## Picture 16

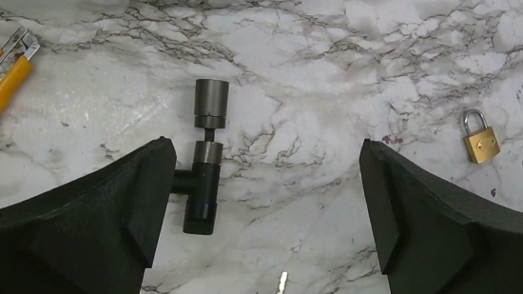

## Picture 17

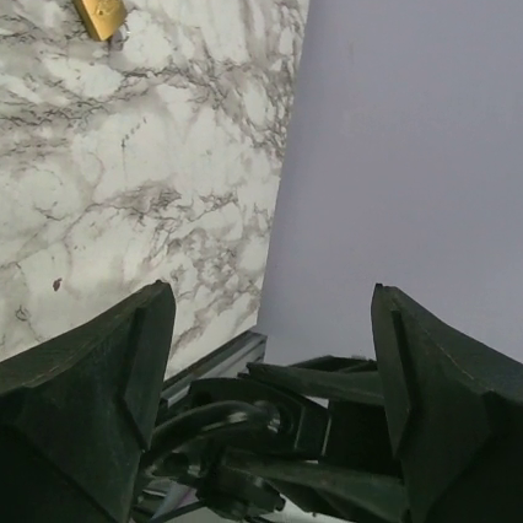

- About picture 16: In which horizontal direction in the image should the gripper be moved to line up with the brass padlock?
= right
